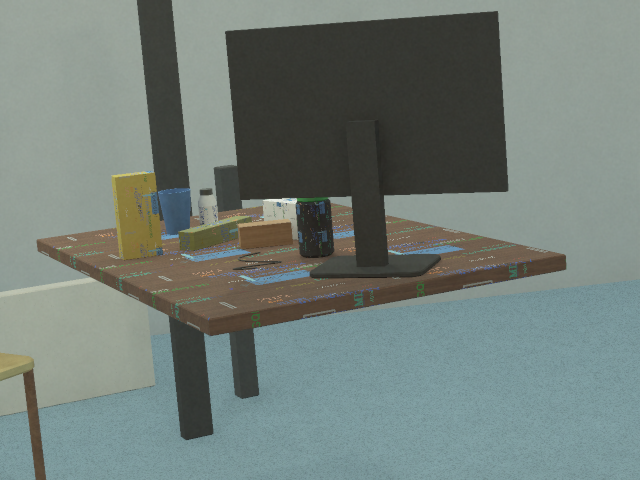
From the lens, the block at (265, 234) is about 303cm away.
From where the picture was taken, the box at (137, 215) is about 302cm away.
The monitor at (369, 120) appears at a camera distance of 265cm.
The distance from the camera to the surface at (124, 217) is 301cm.
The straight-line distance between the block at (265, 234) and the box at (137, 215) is 27cm.
